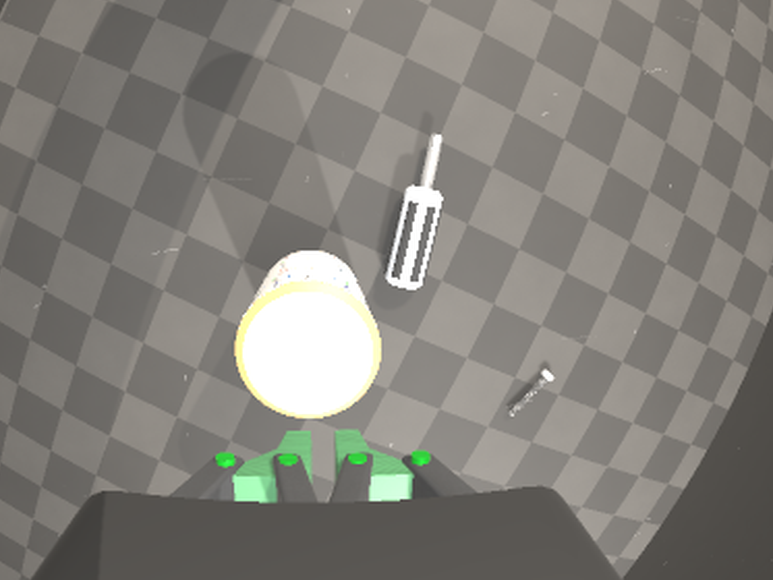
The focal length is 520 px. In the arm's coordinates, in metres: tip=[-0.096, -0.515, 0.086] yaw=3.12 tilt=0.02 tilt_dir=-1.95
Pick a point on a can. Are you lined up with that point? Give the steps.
Can: at (307, 338)
Spot straight below the gripper: (320, 354)
Error right in the picture ≈ -0.006 m
Error up in the picture ≈ 0.008 m
Picture right, in the arm's axes = (cos(yaw), sin(yaw)) = (cos(3.12), sin(3.12)) = (-1.000, 0.022)
Picture up, in the arm's axes = (-sin(yaw), cos(yaw)) = (-0.022, -1.000)
Move = error right * picture right + error up * picture up = -0.006 * (-1.000, 0.022) + 0.008 * (-0.022, -1.000) = (0.006, -0.008) m
Target = tip + move = (-0.096, -0.515) + (0.006, -0.008) = (-0.090, -0.523) m
Distance to move = sqrt(0.006^2 + (-0.008)^2) = 0.010 m
Lined up (within 0.02 m)? 0.010 < 0.02, so yes
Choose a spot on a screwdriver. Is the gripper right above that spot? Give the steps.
Screwdriver: at (415, 226)
Spot straight below the gripper: (320, 354)
Error right in the picture ≈ 0.060 m
Error up in the picture ≈ 0.049 m
Picture right, in the arm's axes = (cos(yaw), sin(yaw)) = (cos(3.12), sin(3.12)) = (-1.000, 0.022)
Picture up, in the arm's axes = (-sin(yaw), cos(yaw)) = (-0.022, -1.000)
Move = error right * picture right + error up * picture up = 0.060 * (-1.000, 0.022) + 0.049 * (-0.022, -1.000) = (-0.061, -0.048) m
Target = tip + move = (-0.096, -0.515) + (-0.061, -0.048) = (-0.157, -0.563) m
Distance to move = sqrt((-0.061)^2 + (-0.048)^2) = 0.078 m
Lined up (within 0.02 m)? 0.078 >= 0.02, so no
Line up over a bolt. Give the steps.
Bolt: at (546, 378)
Spot straight below the gripper: (320, 354)
Error right in the picture ≈ 0.164 m
Error up in the picture ≈ -0.064 m
Picture right, in the arm's axes = (cos(yaw), sin(yaw)) = (cos(3.12), sin(3.12)) = (-1.000, 0.022)
Picture up, in the arm's axes = (-sin(yaw), cos(yaw)) = (-0.022, -1.000)
Move = error right * picture right + error up * picture up = 0.164 * (-1.000, 0.022) + (-0.064) * (-0.022, -1.000) = (-0.163, 0.068) m
Target = tip + move = (-0.096, -0.515) + (-0.163, 0.068) = (-0.259, -0.447) m
Distance to move = sqrt((-0.163)^2 + 0.068^2) = 0.177 m
Already lined up (within 0.02 m)? 0.177 >= 0.02, so no
